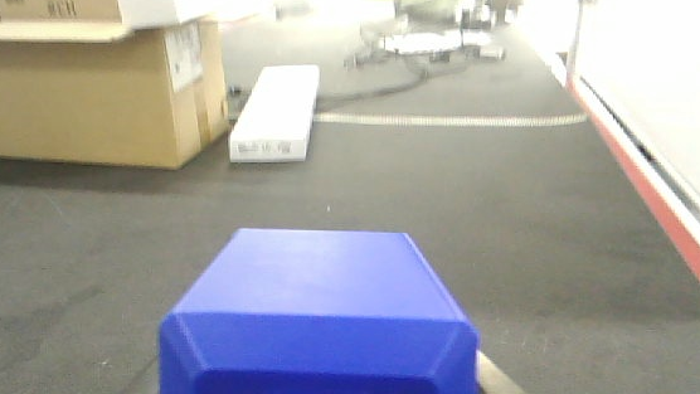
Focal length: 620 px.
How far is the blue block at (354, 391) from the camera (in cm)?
9.1
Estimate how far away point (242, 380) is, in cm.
8.4
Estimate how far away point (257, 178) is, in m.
1.06
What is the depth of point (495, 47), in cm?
203.8
